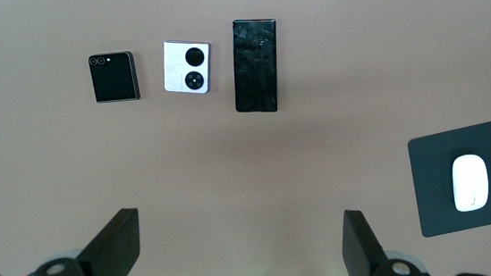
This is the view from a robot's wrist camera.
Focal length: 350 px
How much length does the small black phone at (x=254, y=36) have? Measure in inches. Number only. 6.0
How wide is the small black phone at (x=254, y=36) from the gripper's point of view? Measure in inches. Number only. 2.7
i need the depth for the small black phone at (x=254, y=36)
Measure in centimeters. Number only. 56.7
